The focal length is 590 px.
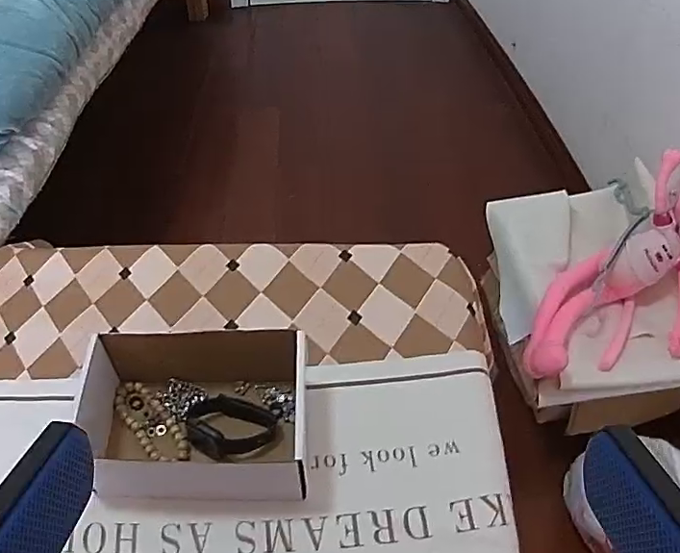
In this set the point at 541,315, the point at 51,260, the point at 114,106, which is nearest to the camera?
the point at 51,260

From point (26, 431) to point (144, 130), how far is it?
1.335 metres

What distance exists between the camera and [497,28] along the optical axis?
187.8cm

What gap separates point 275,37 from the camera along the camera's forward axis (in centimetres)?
210.2

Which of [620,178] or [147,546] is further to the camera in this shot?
[620,178]

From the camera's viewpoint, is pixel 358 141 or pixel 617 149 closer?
pixel 617 149

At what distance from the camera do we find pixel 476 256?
1.302m

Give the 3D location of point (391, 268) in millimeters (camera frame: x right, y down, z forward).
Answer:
(55, -8, 628)

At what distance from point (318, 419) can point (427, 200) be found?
1.005 meters

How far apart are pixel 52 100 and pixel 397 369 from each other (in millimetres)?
761

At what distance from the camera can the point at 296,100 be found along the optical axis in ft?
5.778

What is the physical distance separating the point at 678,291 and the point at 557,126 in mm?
746

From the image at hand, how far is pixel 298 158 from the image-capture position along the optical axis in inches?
60.95

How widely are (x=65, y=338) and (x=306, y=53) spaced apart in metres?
1.674

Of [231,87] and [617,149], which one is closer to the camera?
[617,149]

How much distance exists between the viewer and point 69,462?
0.099m

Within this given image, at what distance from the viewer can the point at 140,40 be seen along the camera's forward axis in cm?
212.3

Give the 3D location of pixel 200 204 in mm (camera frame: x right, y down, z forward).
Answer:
(-341, -175, 1419)

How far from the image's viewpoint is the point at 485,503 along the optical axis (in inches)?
17.46

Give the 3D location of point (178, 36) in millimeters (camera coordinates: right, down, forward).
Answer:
(-637, -944, 2142)

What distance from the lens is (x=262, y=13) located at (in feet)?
7.464

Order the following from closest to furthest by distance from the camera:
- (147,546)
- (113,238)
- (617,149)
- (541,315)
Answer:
(147,546) < (541,315) < (617,149) < (113,238)

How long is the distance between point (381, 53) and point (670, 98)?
1.250 meters
